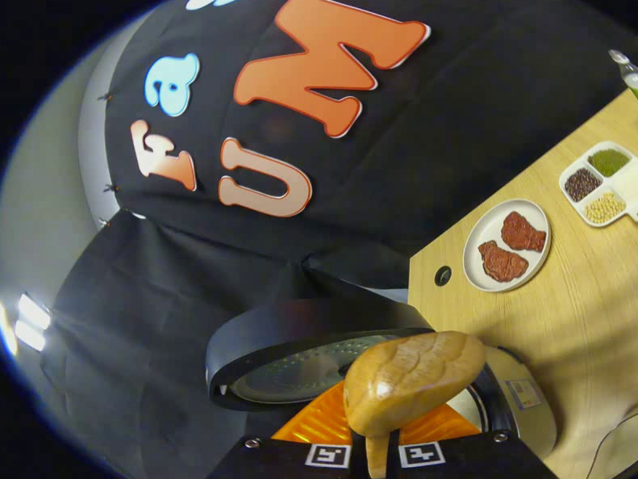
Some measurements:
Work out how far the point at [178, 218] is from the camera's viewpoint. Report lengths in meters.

1.021 m.

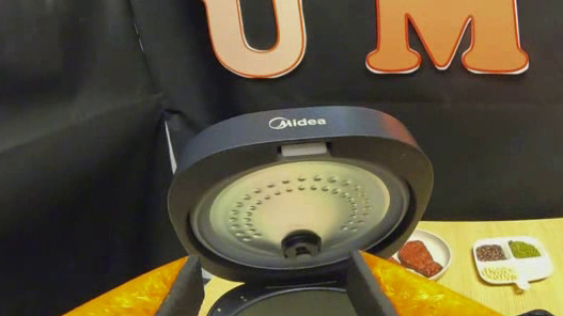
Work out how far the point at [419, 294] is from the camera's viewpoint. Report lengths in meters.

0.115 m.

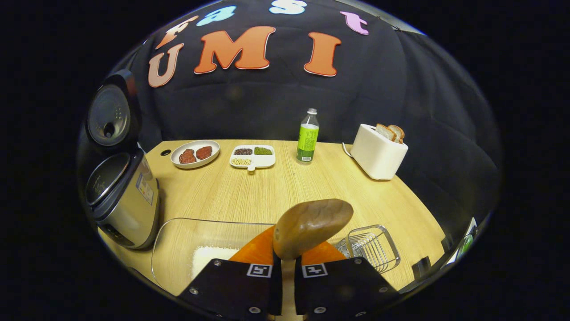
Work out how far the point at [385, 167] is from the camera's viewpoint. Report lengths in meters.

0.424 m.

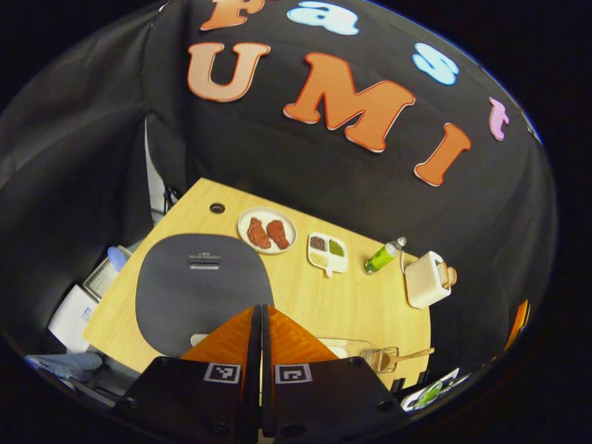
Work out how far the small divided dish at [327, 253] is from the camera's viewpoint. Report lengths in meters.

0.734 m.

